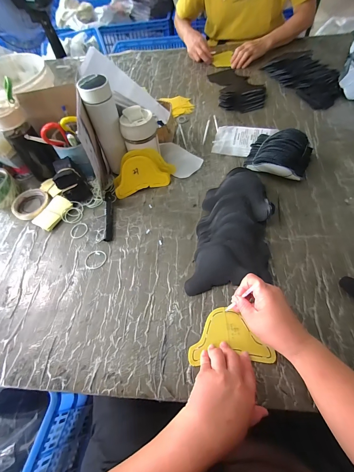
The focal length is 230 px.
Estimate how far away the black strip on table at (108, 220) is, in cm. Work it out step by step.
Opposite edges: (109, 192), (108, 242)
Physical size ≈ 12.5 cm
Apparent size = √((109 - 108)² + (242 - 192)²) = 50 px
Depth = focal length × physical size / apparent size = 230 × 12.5 / 50 = 57.5 cm
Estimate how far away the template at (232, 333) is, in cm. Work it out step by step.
Opposite edges: (187, 355), (276, 352)
Physical size ≈ 15.5 cm
Apparent size = √((276 - 187)² + (355 - 352)²) = 89 px
Depth = focal length × physical size / apparent size = 230 × 15.5 / 89 = 40.1 cm
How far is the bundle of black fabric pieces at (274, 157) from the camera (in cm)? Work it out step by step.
Opposite edges: (252, 144), (310, 158)
Physical size ≈ 14.7 cm
Apparent size = √((310 - 252)² + (158 - 144)²) = 60 px
Depth = focal length × physical size / apparent size = 230 × 14.7 / 60 = 56.4 cm
